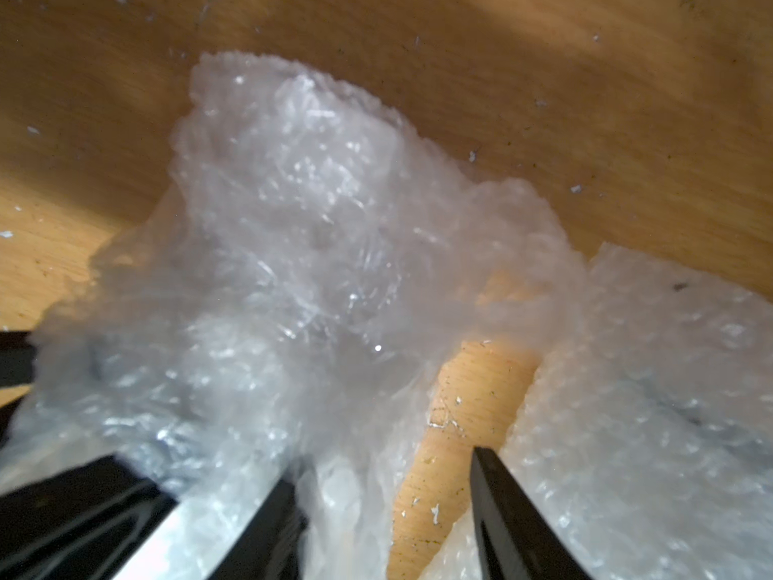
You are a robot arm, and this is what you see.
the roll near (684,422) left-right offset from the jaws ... right: 7.7 cm
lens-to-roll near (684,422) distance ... 8.7 cm
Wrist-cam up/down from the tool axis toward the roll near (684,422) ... up
